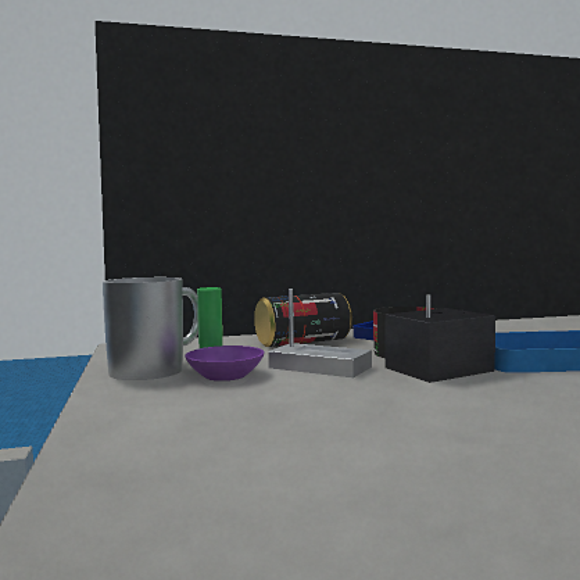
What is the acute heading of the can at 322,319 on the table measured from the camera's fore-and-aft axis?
66°
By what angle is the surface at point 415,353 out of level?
90°
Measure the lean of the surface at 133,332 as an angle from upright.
1°
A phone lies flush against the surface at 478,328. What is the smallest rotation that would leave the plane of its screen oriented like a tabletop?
90°
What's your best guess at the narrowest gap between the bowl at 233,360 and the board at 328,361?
13 millimeters
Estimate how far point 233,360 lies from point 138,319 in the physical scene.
115 millimeters
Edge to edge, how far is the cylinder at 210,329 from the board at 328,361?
58 millimeters
